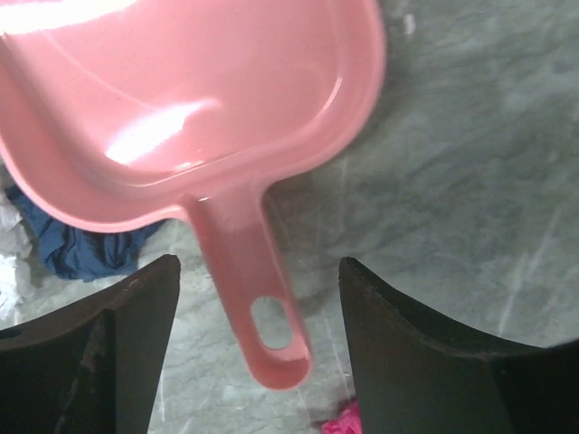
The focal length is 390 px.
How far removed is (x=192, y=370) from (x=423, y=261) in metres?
0.122

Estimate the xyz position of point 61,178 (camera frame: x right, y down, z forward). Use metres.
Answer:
(-0.089, -0.015, 0.149)

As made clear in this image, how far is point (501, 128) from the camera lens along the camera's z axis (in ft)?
0.532

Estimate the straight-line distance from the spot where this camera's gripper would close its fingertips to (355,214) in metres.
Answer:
0.051

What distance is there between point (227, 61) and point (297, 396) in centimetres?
15.8

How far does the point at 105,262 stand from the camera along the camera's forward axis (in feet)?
0.529

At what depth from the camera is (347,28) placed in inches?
5.57

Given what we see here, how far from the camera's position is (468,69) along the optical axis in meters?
0.157

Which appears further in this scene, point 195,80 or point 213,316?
point 213,316

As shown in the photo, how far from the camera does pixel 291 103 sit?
154 mm

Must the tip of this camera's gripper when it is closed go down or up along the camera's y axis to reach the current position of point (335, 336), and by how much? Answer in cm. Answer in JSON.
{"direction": "down", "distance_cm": 3.8}

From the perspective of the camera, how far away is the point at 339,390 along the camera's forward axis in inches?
7.60

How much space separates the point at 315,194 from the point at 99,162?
0.091 m

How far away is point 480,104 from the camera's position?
16.0 cm

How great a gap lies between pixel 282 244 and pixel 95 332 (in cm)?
10.4

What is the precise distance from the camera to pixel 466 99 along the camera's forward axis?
16.0cm

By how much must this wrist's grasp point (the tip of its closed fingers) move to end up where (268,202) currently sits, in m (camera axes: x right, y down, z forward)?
(0.003, -0.024, 0.022)

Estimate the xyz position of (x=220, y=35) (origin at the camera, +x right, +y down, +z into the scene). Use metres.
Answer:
(-0.027, -0.069, 0.148)

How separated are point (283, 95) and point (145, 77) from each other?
0.180 ft

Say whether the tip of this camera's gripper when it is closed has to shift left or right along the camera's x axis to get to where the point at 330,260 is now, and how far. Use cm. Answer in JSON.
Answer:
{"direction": "right", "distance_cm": 3.1}

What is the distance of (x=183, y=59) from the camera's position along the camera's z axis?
0.491ft

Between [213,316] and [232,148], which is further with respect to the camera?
[213,316]

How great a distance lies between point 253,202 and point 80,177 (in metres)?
0.075

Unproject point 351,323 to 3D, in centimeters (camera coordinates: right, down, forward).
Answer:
(1.9, 3.3, 12.4)

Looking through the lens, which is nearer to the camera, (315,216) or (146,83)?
(146,83)
